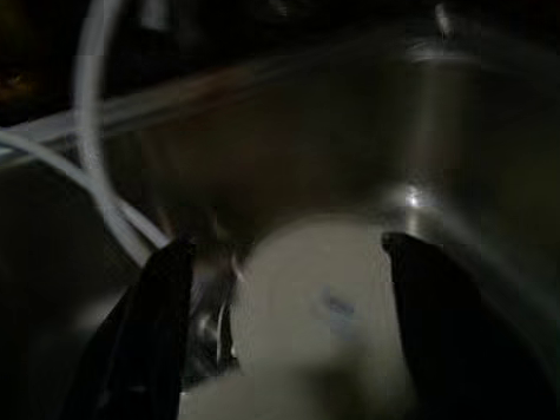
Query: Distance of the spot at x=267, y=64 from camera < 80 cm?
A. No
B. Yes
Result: B
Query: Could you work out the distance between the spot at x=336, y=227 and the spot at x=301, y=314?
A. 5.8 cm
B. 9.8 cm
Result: B
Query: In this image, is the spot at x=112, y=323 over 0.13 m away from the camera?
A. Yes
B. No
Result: B
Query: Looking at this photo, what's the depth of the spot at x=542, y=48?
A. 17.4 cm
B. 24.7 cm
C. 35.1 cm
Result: C
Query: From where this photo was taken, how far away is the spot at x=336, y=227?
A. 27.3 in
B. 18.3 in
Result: B
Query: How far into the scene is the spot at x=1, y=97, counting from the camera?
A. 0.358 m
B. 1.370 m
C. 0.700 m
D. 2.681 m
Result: A
